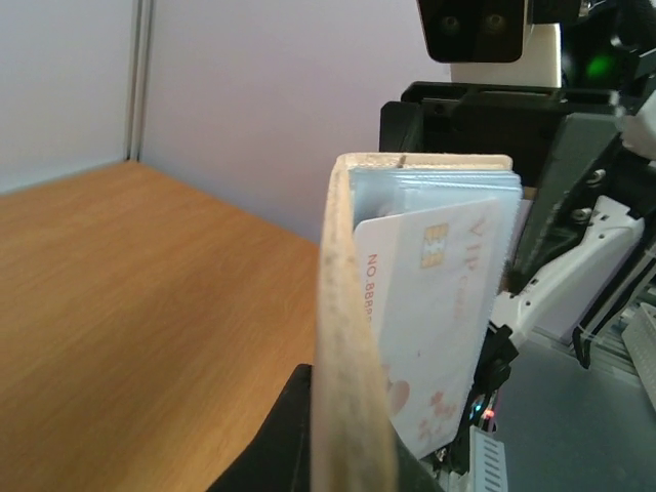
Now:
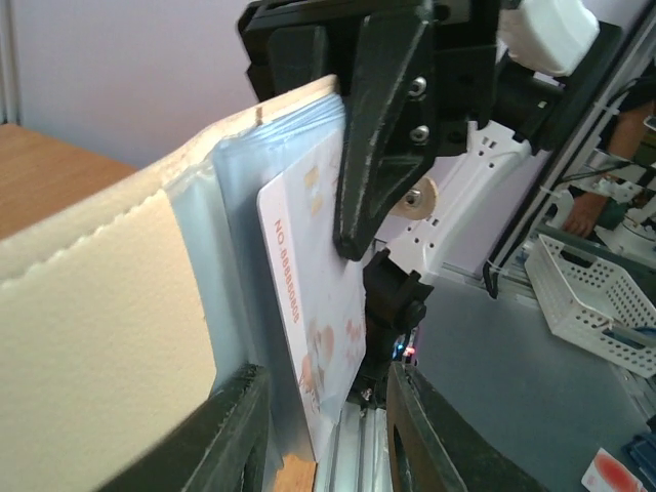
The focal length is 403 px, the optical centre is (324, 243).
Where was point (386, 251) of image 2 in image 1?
hidden
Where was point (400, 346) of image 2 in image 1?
[478, 407]
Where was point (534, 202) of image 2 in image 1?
[636, 269]
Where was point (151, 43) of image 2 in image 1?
[257, 95]
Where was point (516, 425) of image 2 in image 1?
out of view
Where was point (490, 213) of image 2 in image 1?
[583, 275]
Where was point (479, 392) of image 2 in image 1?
[568, 472]
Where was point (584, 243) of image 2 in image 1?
out of view
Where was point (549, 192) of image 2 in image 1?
[655, 257]
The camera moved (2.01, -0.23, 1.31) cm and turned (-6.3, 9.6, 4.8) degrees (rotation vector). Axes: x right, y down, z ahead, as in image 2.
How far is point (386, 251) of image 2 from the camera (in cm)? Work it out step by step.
Same point in image 1: hidden, so can't triangulate
Depth by eye ≈ 48.8 cm
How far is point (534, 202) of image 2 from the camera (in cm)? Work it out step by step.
Same point in image 1: (636, 269)
Lens distortion: small
With the camera's turn undone = (636, 269) rotated by (6.3, -9.6, -4.8) degrees = (539, 203)
Disparity in x = 539 - 534 = 5 px, too small to triangulate
Depth by eye ≈ 73.5 cm
